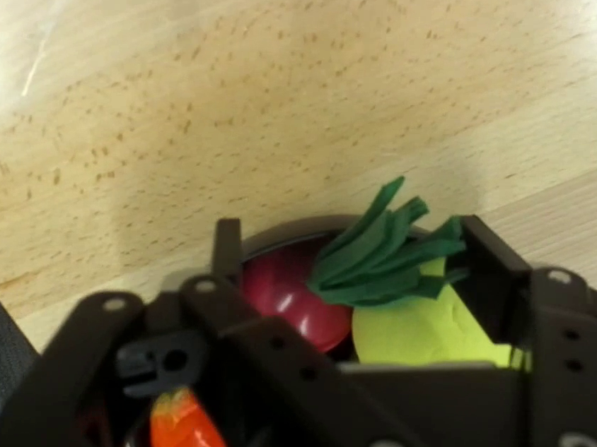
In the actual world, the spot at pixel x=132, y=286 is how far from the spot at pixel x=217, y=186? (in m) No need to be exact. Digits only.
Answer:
0.07
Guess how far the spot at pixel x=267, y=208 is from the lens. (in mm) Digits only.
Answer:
241
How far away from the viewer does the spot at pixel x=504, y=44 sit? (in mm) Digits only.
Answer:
225
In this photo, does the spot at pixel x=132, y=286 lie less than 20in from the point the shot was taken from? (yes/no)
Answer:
yes
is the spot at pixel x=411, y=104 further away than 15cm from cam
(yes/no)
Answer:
yes
